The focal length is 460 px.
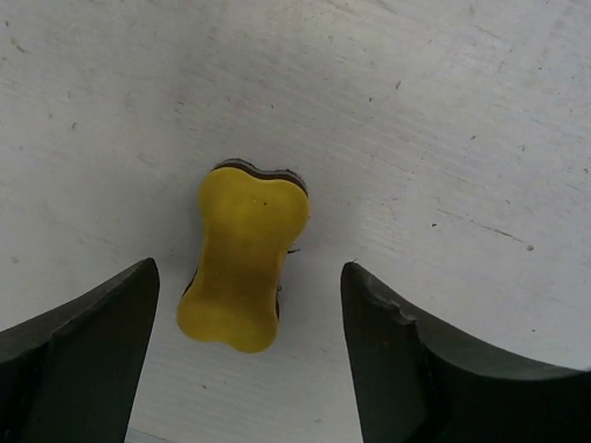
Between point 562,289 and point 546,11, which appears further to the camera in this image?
point 562,289

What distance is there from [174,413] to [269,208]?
121 mm

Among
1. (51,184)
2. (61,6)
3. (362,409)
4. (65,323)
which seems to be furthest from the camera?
(51,184)

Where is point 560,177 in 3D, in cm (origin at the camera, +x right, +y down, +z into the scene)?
(10.1, -1.7, 18.0)

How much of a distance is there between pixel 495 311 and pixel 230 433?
0.443 ft

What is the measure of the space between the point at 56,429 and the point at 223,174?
0.329 feet

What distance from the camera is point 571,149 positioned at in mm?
176

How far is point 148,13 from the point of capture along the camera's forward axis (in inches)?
6.24

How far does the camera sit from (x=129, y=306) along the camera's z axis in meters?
0.119

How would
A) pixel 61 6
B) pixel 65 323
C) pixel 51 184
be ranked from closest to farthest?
pixel 65 323 < pixel 61 6 < pixel 51 184

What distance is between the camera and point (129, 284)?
4.68 inches

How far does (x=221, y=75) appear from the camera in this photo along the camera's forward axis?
166 mm

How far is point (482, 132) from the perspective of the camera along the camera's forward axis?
0.570 feet

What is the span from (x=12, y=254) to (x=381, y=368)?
0.546ft

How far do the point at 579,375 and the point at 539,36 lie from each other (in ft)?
0.507

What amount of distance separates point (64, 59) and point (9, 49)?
21 mm

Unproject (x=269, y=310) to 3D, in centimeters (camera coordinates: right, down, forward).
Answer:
(-1.0, 3.5, 17.8)

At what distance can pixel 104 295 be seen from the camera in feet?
0.354

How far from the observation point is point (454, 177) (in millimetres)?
179

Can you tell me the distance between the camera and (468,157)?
17.7 centimetres

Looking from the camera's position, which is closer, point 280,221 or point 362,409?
point 362,409

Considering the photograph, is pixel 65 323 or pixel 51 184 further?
pixel 51 184

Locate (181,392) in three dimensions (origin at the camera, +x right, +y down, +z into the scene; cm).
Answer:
(-5.4, 8.1, 21.2)
